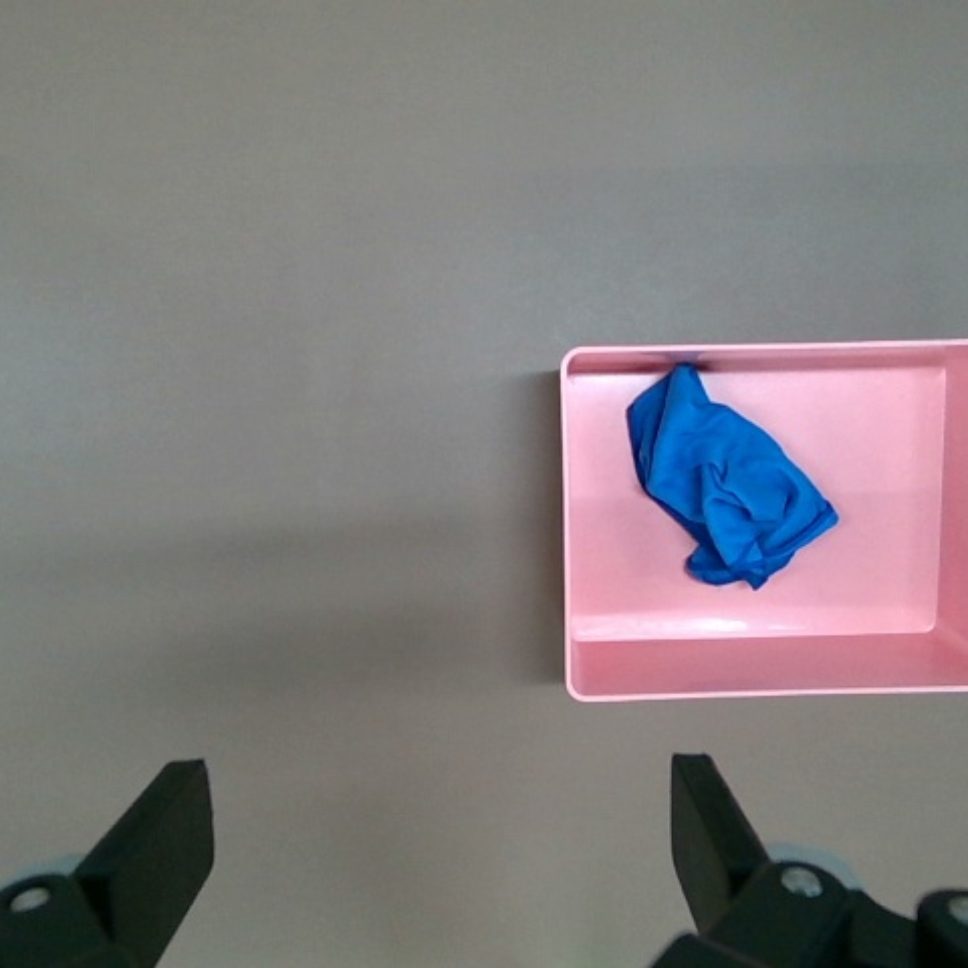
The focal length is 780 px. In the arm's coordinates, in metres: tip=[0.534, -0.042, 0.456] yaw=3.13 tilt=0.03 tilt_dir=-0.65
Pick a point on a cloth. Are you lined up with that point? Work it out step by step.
Cloth: at (710, 464)
Going straight down, the gripper lands at: (489, 506)
Gap right in the picture ≈ 0.164 m
Gap up in the picture ≈ 0.034 m
Picture right, in the arm's axes = (cos(yaw), sin(yaw)) = (cos(3.13), sin(3.13)) = (-1.000, 0.012)
Picture up, in the arm's axes = (-sin(yaw), cos(yaw)) = (-0.012, -1.000)
Move = gap right * picture right + gap up * picture up = 0.164 * (-1.000, 0.012) + 0.034 * (-0.012, -1.000) = (-0.164, -0.032) m
Goal = tip + move = (0.534, -0.042) + (-0.164, -0.032) = (0.370, -0.074) m
Length of the move = sqrt((-0.164)^2 + (-0.032)^2) = 0.167 m
Lined up (within 0.02 m)? 0.167 >= 0.02, so no
